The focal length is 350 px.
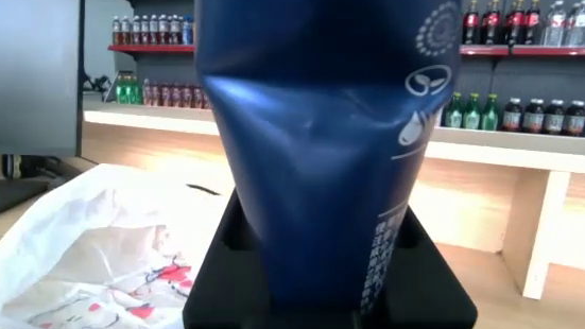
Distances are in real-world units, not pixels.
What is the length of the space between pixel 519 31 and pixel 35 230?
72.52 inches

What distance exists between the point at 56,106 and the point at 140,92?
5.731ft

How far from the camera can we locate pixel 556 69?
1618 mm

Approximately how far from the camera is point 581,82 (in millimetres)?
1614

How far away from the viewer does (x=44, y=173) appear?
2.546ft

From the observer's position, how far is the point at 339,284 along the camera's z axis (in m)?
0.065

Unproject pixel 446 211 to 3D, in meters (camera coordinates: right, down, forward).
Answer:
(0.232, 0.071, 0.531)

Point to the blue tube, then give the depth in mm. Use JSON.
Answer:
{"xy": [317, 127], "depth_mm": 50}

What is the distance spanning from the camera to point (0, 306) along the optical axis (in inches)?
13.31

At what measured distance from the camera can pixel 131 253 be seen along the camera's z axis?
47.6 cm

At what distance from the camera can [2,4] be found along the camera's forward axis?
57.8 cm

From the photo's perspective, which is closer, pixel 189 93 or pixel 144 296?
pixel 144 296

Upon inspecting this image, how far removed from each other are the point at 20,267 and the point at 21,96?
39.0cm

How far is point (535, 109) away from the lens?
5.134 feet

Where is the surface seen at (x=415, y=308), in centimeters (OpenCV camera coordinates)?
(2.4, 2.8, 6.8)

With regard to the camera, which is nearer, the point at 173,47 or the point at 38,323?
the point at 38,323

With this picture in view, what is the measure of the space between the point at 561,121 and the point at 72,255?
1.796 meters

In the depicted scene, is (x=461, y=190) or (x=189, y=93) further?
(x=189, y=93)
